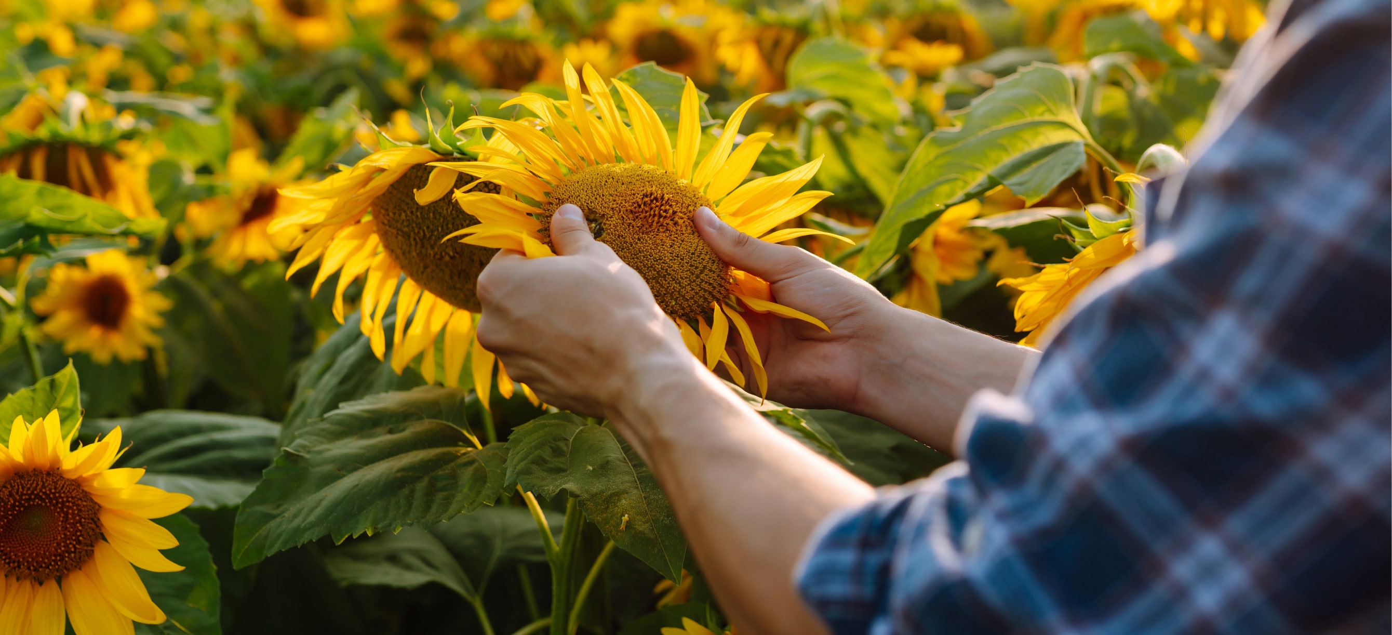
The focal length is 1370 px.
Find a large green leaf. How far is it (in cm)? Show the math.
Location: (369, 472)
Edge pixels: (238, 519), (500, 445)
Span in the image = √((500 − 238)² + (519 − 445)²) = 272 px
True span ≈ 15.2 cm
Distance from the camera = focal length × true span / span in the image = 1370 × 15.2 / 272 = 76.6 cm
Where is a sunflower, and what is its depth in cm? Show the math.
Location: (642, 202)
Edge pixels: (467, 121), (823, 325)
Span in the image = √((823 − 467)² + (325 − 121)²) = 410 px
True span ≈ 22.2 cm
Distance from the camera = focal length × true span / span in the image = 1370 × 22.2 / 410 = 74.2 cm
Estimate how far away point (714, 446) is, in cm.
54.6
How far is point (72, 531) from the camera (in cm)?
79.4
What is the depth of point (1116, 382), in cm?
46.7
